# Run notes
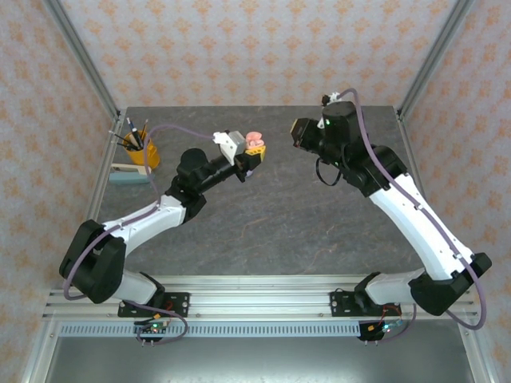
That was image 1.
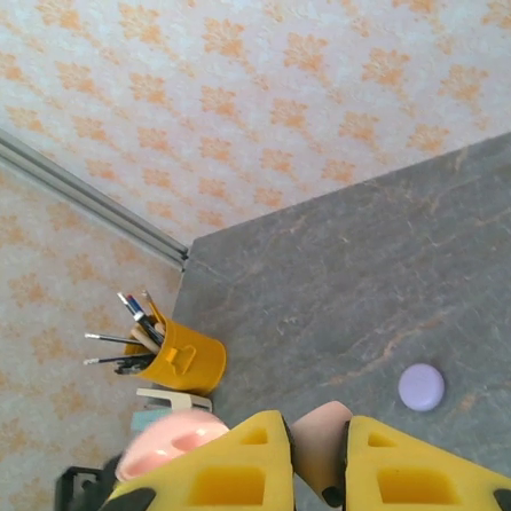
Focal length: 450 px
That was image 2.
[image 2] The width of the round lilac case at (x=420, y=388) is five centimetres.
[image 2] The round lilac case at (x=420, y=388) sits forty-six centimetres from the camera.
